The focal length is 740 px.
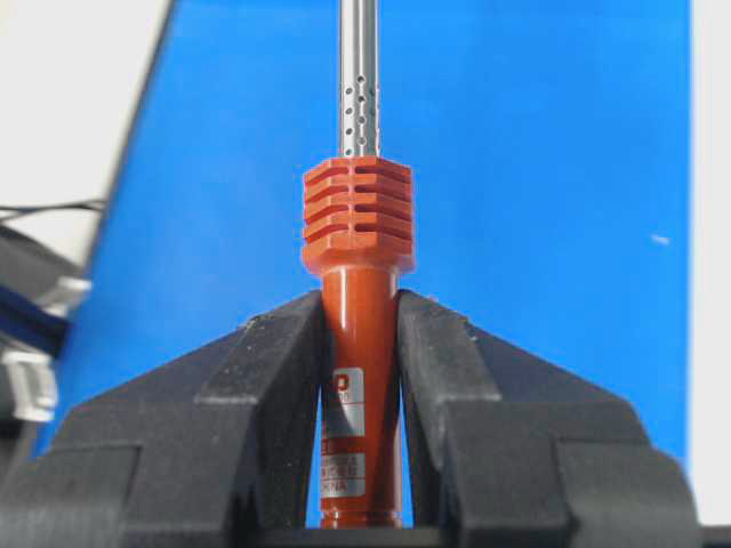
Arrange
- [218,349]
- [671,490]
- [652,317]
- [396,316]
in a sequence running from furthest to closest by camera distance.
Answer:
[652,317] → [396,316] → [218,349] → [671,490]

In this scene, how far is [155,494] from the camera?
0.226ft

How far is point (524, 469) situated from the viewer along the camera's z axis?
0.07 meters

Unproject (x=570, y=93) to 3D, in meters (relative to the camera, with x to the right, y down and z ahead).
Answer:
(0.100, -0.091, 0.354)

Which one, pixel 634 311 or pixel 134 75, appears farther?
pixel 134 75

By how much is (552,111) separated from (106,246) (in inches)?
9.61

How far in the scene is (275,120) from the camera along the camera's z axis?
15.87 inches

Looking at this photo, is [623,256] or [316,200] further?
[623,256]

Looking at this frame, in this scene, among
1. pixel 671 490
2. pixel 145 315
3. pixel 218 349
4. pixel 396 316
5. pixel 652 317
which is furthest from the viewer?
pixel 145 315

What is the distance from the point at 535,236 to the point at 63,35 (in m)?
0.36

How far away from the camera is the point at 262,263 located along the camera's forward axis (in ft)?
1.22

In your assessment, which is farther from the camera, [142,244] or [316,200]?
[142,244]

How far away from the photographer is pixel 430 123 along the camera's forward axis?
372 mm

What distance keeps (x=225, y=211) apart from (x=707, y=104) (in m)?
0.24

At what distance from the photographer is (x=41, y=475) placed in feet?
0.23

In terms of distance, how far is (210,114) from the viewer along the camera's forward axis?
420 millimetres

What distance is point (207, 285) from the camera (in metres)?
0.38

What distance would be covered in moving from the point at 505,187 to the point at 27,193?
0.29 m

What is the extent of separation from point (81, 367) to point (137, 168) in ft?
0.39

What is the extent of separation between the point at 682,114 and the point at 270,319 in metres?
0.27

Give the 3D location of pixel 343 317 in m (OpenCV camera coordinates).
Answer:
(-0.004, 0.007, 0.149)

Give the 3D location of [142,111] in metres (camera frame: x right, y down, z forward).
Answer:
(-0.129, -0.103, 0.439)

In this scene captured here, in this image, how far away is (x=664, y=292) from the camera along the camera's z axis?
305 millimetres
